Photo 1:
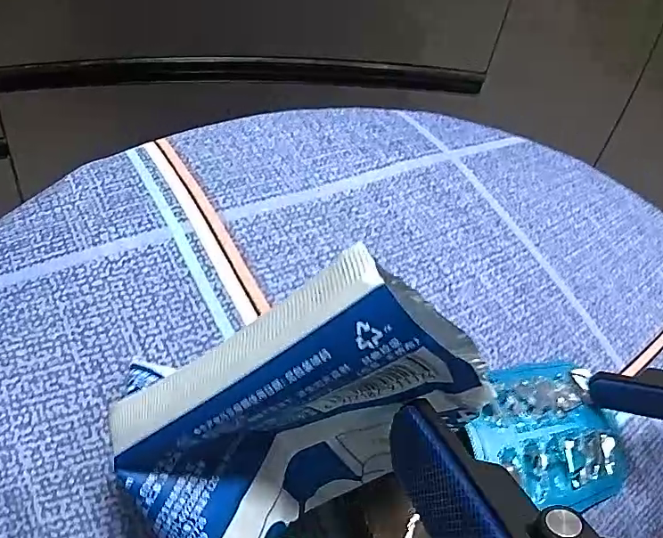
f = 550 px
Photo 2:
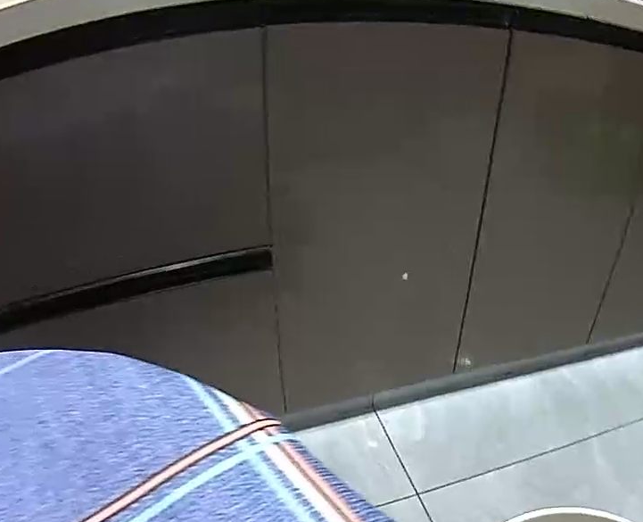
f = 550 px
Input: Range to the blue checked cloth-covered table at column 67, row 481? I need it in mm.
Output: 252 millimeters
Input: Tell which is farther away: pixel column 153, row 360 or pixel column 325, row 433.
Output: pixel column 325, row 433
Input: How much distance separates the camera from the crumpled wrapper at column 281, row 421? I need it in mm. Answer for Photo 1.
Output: 124 millimeters
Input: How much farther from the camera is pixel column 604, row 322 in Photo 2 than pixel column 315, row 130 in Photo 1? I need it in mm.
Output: 790 millimeters
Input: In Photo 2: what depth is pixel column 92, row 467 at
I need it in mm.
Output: 259 millimeters
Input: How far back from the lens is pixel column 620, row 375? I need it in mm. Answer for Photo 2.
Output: 1104 millimeters
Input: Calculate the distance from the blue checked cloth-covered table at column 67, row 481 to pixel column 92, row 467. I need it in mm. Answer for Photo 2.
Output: 16 millimeters
